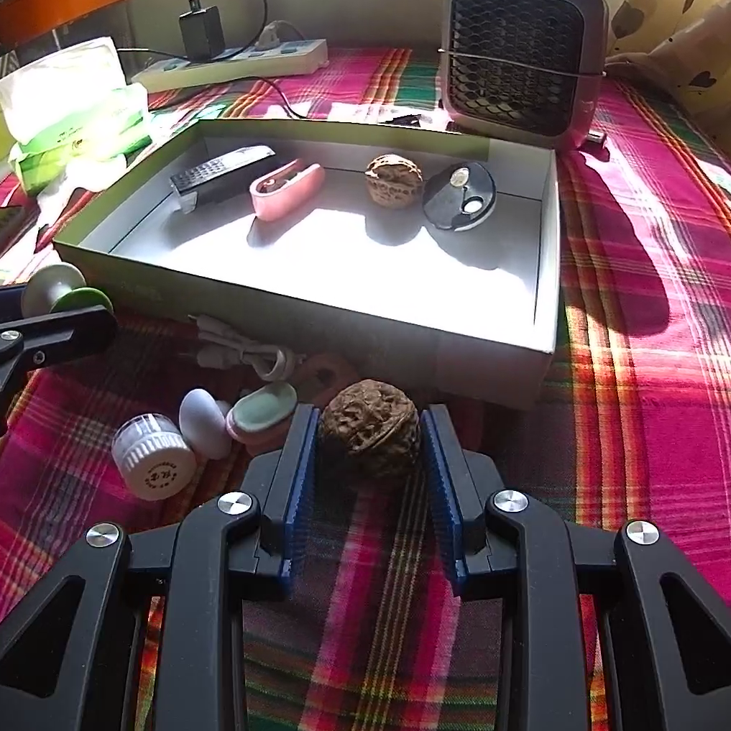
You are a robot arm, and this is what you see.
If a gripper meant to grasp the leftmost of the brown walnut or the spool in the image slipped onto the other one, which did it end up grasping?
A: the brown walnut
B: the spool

A: the brown walnut

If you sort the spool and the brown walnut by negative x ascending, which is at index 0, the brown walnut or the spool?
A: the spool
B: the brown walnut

B: the brown walnut

